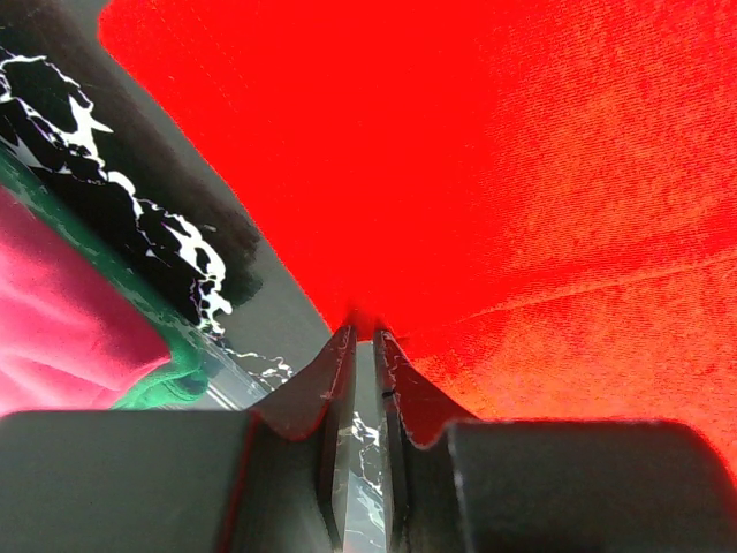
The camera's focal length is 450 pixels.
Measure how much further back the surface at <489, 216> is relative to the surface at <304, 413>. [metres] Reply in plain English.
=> The extra depth of the surface at <489, 216> over the surface at <304, 413> is 0.042 meters.
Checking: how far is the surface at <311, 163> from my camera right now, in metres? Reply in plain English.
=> The surface at <311, 163> has a depth from the camera of 0.122 meters.
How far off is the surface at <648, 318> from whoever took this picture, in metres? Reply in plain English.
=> From the look of it, the surface at <648, 318> is 0.129 meters from the camera.
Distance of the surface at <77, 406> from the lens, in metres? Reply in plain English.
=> The surface at <77, 406> sits 0.146 meters from the camera.
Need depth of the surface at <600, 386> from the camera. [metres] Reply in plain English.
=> From the lens, the surface at <600, 386> is about 0.148 meters away.
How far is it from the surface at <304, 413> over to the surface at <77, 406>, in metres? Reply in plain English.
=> The distance separating the surface at <304, 413> and the surface at <77, 406> is roughly 0.110 meters.
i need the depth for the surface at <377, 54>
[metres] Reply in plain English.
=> The range from the camera to the surface at <377, 54> is 0.099 meters.
